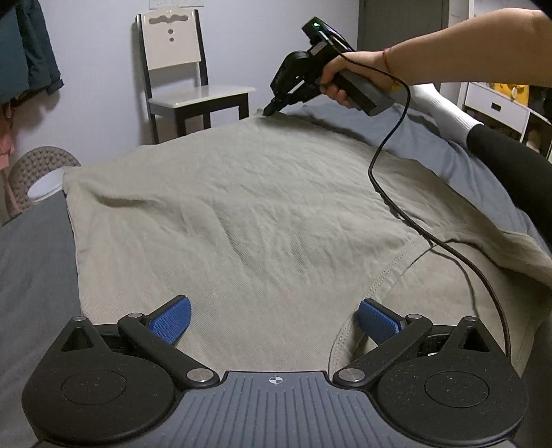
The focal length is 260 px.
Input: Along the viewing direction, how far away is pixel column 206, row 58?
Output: I'd say 121.5 centimeters.
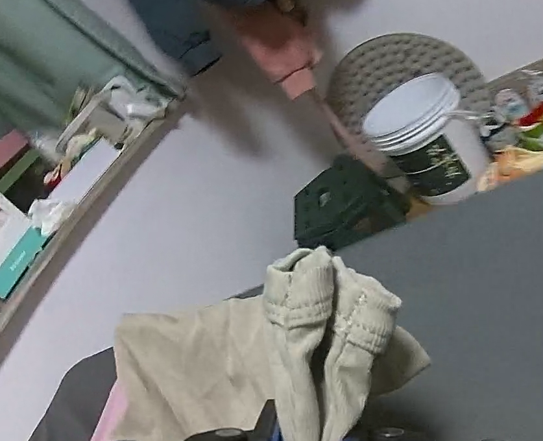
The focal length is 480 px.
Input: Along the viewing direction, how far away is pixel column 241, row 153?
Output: I'd say 132.0 centimeters.
